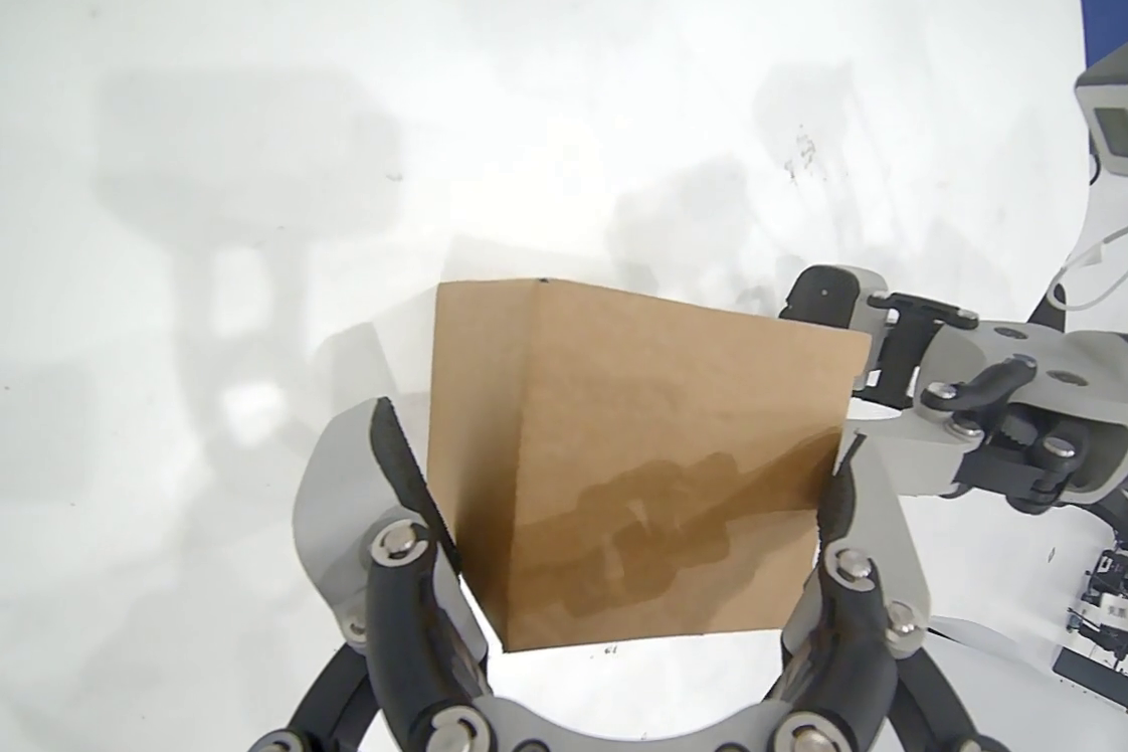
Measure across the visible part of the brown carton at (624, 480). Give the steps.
Actual size ≈ 7.9 cm
Edge pixels: (596, 642), (657, 298)
Size in the image = √((657 - 596)² + (642 - 298)²) = 349 px
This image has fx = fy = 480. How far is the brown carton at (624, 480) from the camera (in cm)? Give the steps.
Depth = focal length × actual size / size in the image = 480 × 7.9 / 349 = 10.9 cm
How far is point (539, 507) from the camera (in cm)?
9.8
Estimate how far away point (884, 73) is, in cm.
24.8
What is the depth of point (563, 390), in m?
0.095
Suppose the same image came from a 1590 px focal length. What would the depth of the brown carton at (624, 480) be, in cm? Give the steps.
Depth = focal length × actual size / size in the image = 1590 × 7.9 / 349 = 36.0 cm
